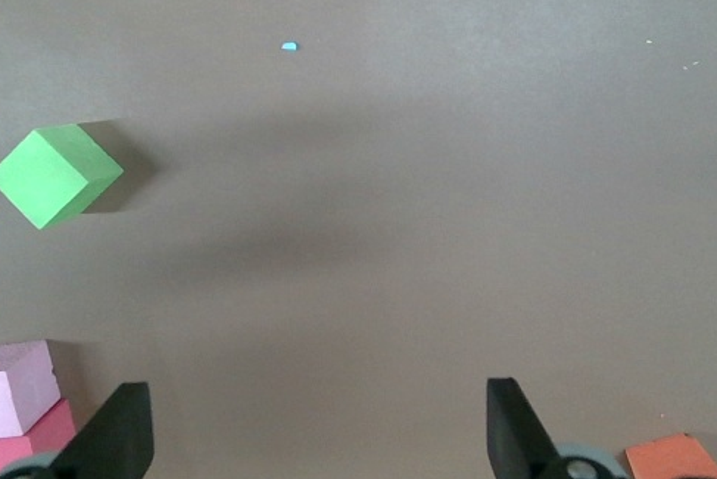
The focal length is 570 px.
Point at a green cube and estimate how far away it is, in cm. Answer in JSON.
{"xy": [58, 170], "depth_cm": 44.2}
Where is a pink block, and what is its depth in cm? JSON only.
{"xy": [3, 389], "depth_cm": 48.3}
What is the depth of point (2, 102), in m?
0.500
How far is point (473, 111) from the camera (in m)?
0.470
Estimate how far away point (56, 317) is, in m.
0.534
